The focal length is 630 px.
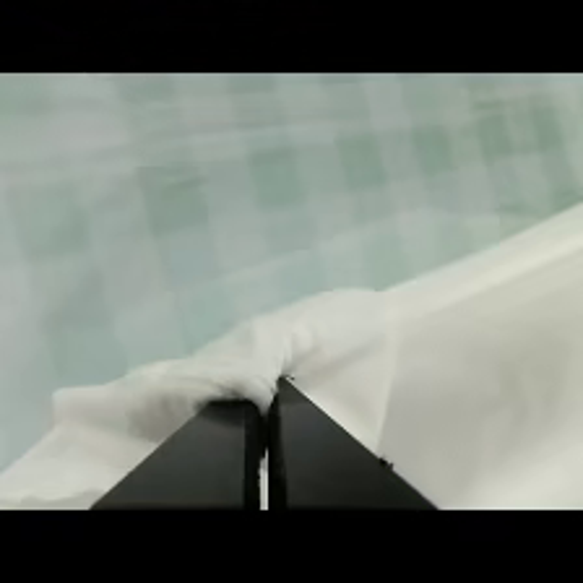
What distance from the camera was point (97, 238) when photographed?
1.174 ft

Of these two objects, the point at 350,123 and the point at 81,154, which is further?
the point at 350,123

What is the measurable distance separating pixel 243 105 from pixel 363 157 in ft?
0.33

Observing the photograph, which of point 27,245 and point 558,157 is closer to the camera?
point 27,245

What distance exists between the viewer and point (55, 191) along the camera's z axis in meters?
0.35

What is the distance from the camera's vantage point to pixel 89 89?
367 mm

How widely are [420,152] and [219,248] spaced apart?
195 mm

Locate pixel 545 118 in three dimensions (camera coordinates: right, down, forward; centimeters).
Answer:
(25.1, -16.8, 57.3)

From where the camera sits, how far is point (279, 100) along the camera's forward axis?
0.43 metres

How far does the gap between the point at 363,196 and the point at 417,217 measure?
0.05 m

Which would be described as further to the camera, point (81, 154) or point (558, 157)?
point (558, 157)

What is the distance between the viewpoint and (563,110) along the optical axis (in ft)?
1.93

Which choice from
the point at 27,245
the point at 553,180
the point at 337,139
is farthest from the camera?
the point at 553,180

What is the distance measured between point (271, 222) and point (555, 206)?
298 mm

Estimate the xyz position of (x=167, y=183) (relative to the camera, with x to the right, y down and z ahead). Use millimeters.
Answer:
(-63, -72, 383)

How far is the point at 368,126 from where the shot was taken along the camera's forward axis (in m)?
0.47

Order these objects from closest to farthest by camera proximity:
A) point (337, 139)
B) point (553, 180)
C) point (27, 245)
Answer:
1. point (27, 245)
2. point (337, 139)
3. point (553, 180)

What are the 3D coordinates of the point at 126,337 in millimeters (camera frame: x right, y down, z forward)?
(-83, 20, 360)

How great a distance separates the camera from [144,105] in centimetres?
38.3

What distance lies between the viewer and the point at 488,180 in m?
0.52

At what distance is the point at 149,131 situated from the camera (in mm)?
380

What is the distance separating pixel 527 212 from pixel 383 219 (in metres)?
0.16

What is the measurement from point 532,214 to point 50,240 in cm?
40.7
